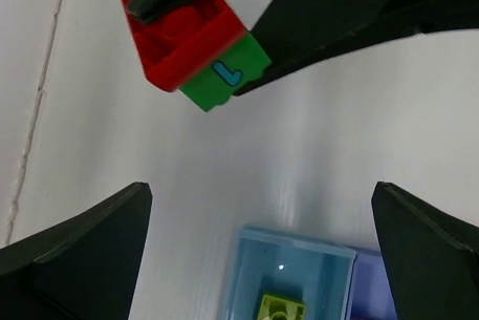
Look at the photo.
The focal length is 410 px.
After turning the image 90 degrees clockwise, is the green lego near [279, 315] below or above the red lego near [177, 45]? Format: JSON
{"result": "below"}
If I exchange the positions of the red lego near [177, 45] and the green lego near [279, 315], which way does the red lego near [177, 45] travel in this photo, left or right? Format: JSON
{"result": "right"}
